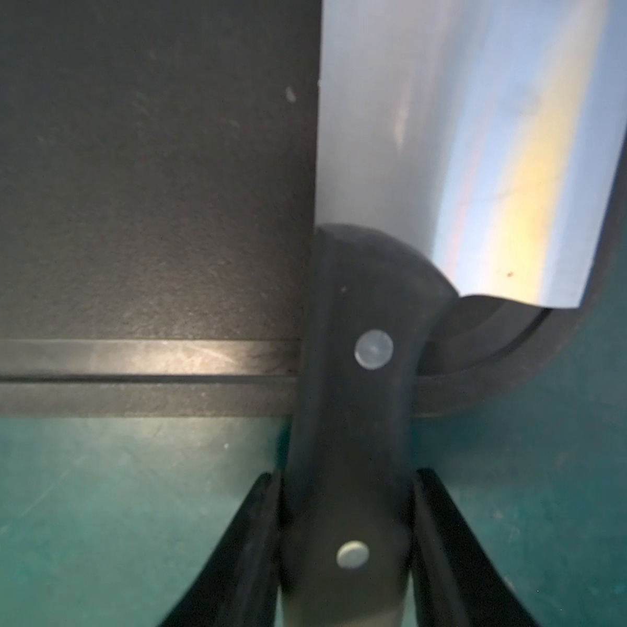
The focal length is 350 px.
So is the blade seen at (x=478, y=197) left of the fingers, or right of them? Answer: I'm going with right.
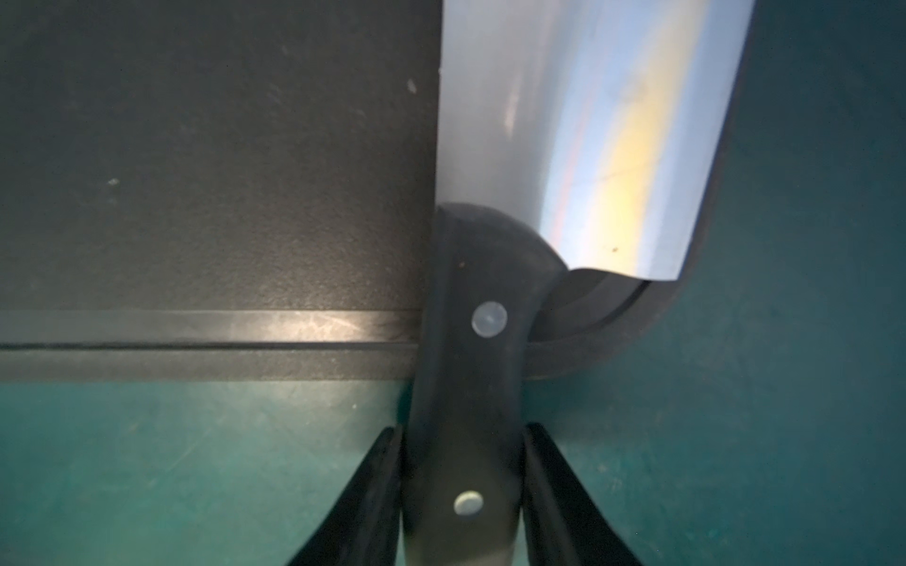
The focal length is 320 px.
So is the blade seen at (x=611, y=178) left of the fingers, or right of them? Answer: I'm going with right.
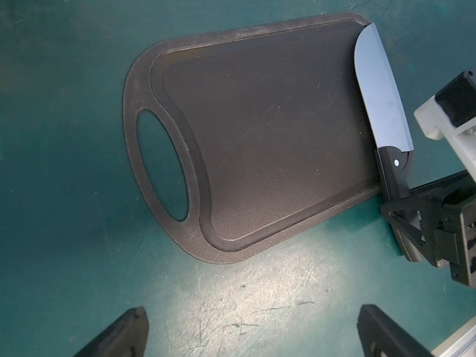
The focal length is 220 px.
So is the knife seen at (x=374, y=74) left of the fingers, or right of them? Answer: I'm going with right.
